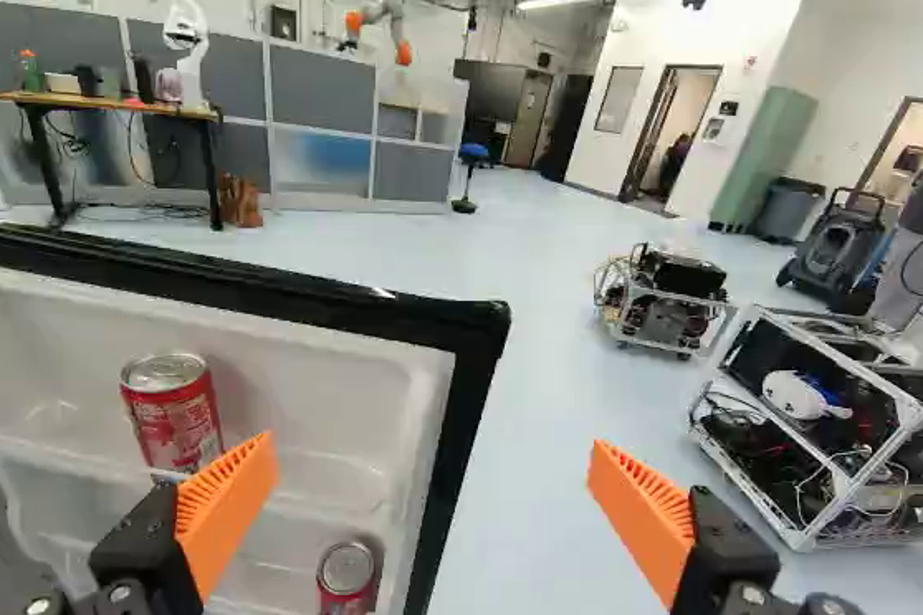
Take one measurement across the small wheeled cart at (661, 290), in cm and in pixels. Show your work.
Real size ≈ 47.7 cm
Opposite edges: (649, 347), (670, 252)
Size in the image = √((670 - 649)² + (347 - 252)²) = 97 px
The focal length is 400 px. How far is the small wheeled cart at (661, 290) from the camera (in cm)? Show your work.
Depth = focal length × real size / size in the image = 400 × 47.7 / 97 = 196.7 cm
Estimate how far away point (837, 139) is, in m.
5.21
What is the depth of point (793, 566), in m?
1.07
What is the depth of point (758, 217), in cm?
605.9
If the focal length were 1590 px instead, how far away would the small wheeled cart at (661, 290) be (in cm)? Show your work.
Depth = focal length × real size / size in the image = 1590 × 47.7 / 97 = 781.9 cm
